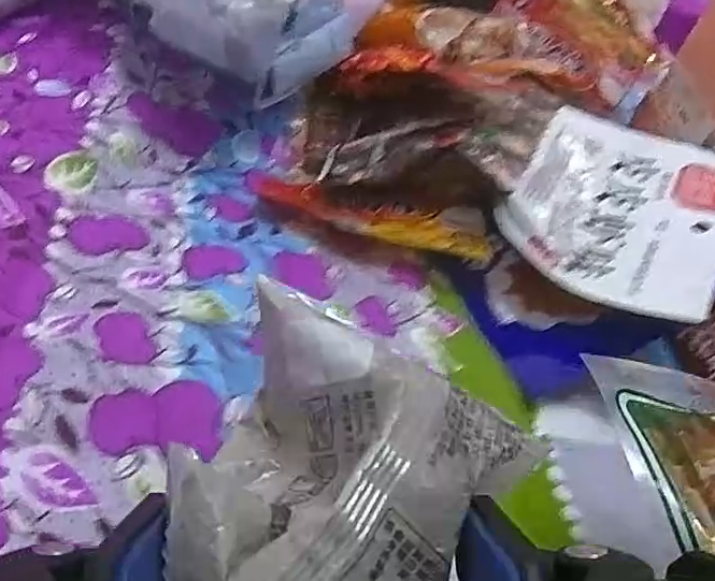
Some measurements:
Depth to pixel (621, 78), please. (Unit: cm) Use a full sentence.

The distance between the lens and pixel (621, 78) is 44.7 centimetres.

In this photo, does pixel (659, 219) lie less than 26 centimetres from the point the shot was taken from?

nope

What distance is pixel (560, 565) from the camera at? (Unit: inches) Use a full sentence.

The camera sees pixel (560, 565) at a depth of 4.1 inches.

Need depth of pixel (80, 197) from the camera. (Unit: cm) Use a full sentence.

From the lens, pixel (80, 197) is about 28.2 centimetres away.

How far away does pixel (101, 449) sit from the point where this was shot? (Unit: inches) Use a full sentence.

In this image, the depth of pixel (101, 449) is roughly 8.5 inches.

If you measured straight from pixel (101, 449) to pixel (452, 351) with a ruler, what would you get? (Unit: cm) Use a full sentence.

As the crow flies, pixel (101, 449) to pixel (452, 351) is 13.5 centimetres.

